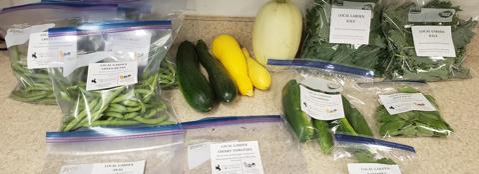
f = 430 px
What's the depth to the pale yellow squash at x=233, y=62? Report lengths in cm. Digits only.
99.1

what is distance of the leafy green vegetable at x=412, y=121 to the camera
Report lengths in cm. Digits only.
87.7

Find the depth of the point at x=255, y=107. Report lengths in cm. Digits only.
95.2

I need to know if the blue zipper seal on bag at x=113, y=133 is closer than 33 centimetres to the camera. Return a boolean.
False

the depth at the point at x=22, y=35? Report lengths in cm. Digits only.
90.7

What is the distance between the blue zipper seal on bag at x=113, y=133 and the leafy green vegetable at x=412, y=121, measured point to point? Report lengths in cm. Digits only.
59.4

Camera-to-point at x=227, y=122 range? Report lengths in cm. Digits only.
87.4

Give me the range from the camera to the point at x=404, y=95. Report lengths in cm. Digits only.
93.5

